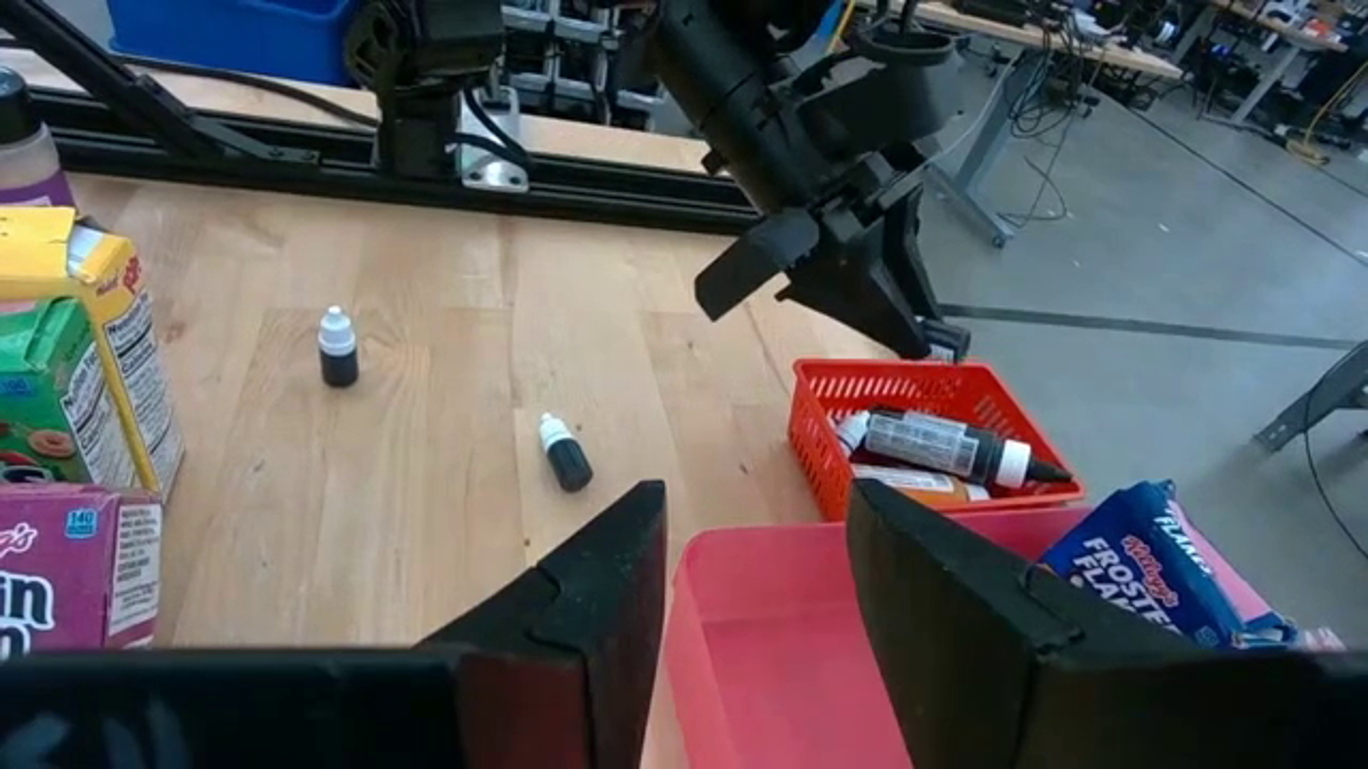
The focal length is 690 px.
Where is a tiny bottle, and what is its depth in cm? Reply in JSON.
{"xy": [338, 362], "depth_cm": 37.2}
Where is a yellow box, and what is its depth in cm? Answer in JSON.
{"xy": [65, 259], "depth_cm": 23.1}
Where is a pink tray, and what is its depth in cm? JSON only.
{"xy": [781, 701], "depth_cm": 31.9}
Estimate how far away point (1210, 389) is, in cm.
238.3
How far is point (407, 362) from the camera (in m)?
0.410
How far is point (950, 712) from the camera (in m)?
0.073
